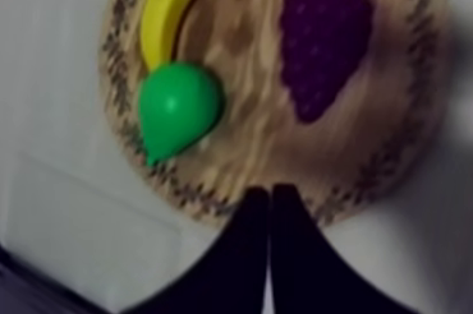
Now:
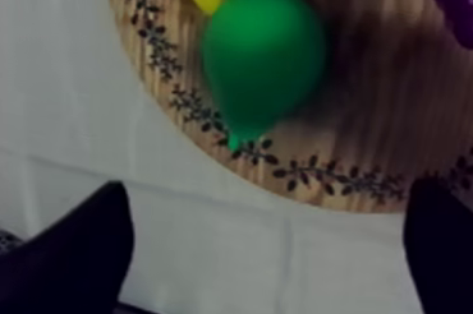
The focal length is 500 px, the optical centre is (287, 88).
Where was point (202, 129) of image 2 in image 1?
[135, 153]
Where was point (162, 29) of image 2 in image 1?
[125, 80]
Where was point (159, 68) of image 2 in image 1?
[118, 106]
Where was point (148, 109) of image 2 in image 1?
[106, 133]
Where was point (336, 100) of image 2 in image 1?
[222, 149]
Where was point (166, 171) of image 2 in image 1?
[107, 180]
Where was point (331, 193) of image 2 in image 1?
[208, 213]
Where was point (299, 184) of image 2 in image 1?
[188, 202]
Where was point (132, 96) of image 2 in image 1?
[97, 122]
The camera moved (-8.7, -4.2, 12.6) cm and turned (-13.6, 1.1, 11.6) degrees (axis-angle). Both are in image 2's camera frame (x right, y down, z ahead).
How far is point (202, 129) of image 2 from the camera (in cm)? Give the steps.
Match in image 1: (135, 153)
Lens distortion: too large to triangulate
Depth ≈ 30.0 cm
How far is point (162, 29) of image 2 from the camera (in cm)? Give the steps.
Match in image 1: (125, 80)
Lens distortion: too large to triangulate
Depth ≈ 29.3 cm
